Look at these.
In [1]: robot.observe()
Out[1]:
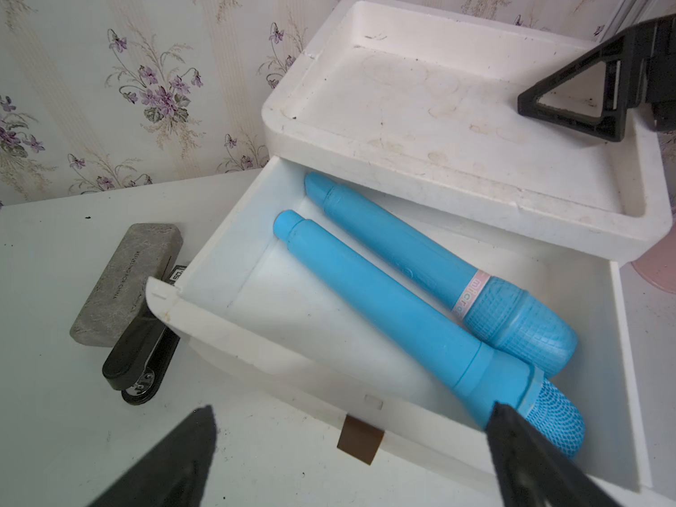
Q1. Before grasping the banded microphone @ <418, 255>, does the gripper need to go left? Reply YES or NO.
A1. NO

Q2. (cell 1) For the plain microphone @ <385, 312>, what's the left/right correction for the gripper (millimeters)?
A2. 21mm right

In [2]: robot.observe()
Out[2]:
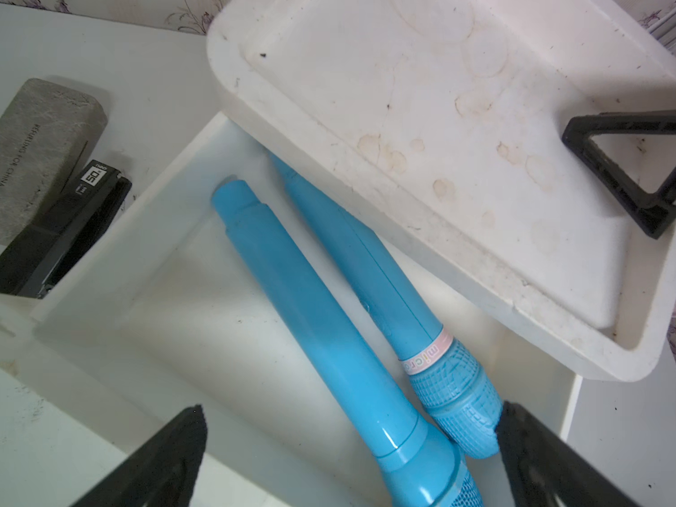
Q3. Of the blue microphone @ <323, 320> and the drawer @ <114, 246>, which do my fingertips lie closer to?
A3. The blue microphone

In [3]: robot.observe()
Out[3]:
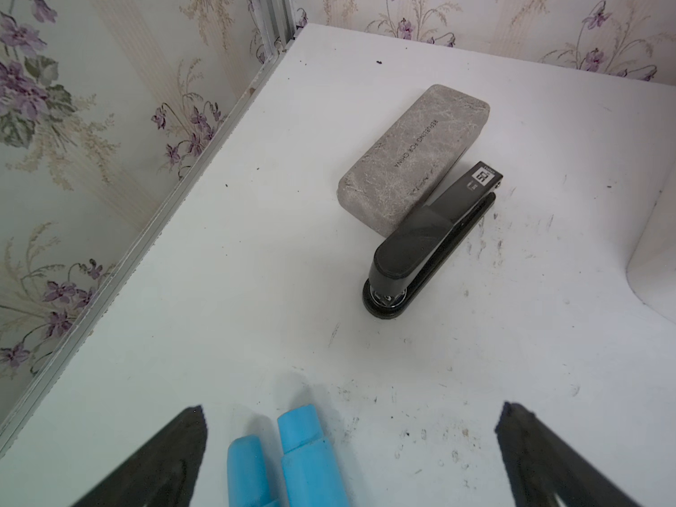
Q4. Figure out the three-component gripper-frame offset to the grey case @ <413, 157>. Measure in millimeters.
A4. 52mm right; 37mm up; 207mm forward

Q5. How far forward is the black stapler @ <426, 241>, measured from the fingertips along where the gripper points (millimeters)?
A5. 122mm

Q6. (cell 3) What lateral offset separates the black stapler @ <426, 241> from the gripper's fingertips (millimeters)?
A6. 49mm right

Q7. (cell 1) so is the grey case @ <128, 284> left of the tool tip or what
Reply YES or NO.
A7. YES

